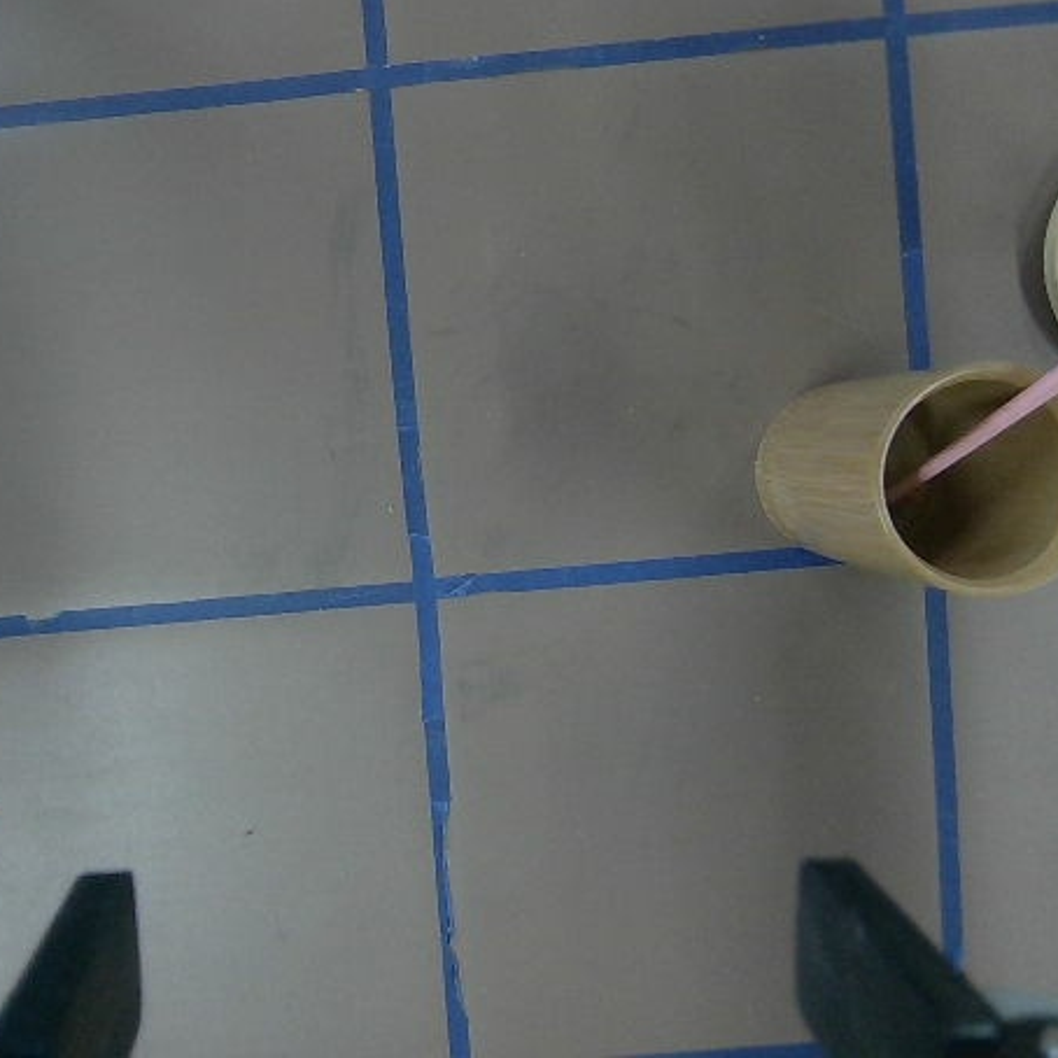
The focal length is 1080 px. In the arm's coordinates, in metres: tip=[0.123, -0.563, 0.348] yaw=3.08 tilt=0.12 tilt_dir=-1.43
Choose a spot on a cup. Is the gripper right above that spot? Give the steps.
Cup: pixel (993, 527)
Where the gripper would land: (428, 626)
Error right in the image ≈ 0.223 m
Error up in the image ≈ 0.043 m
Image right, in the arm's axes = (cos(yaw), sin(yaw)) = (cos(3.08), sin(3.08)) = (-0.998, 0.062)
Image up, in the arm's axes = (-sin(yaw), cos(yaw)) = (-0.062, -0.998)
Move = error right * image right + error up * image up = 0.223 * (-0.998, 0.062) + 0.043 * (-0.062, -0.998) = (-0.225, -0.029) m
Goal = tip + move = (0.123, -0.563) + (-0.225, -0.029) = (-0.102, -0.592) m
Length of the move = sqrt((-0.225)^2 + (-0.029)^2) = 0.227 m
Lined up (within 0.02 m)? 0.227 >= 0.02, so no
